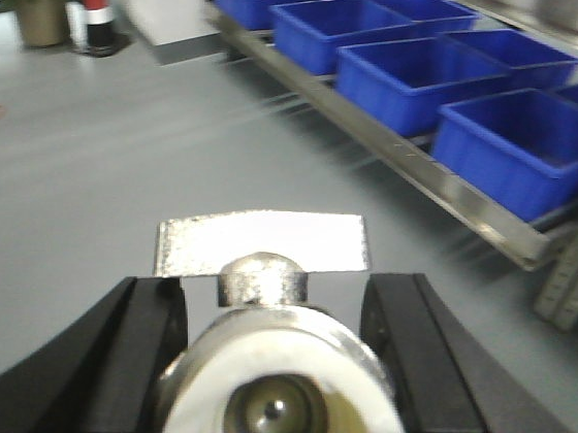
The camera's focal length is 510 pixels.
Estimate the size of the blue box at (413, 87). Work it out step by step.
True size ≈ 50.9 cm
Endpoints: (342, 94), (507, 78)
Apparent size = sqrt((507 - 342)^2 + (94 - 78)^2) = 166 px
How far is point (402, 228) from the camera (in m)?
1.724
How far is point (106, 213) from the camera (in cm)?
174.7
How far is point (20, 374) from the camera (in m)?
0.084
